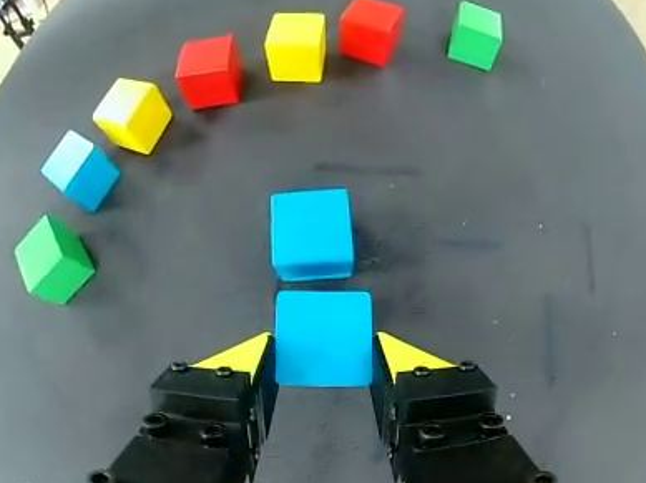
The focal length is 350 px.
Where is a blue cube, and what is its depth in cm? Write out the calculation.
Location: (323, 334)
Edge pixels: (274, 339), (372, 339)
Span in pixels = 372 - 274 = 98 px
Actual span ~ 2.8 cm
Depth = focal length * actual span / span in pixels = 350 * 2.8 / 98 = 10.0 cm
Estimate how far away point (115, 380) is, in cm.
13.1
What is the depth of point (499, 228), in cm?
16.2
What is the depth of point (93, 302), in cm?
14.5
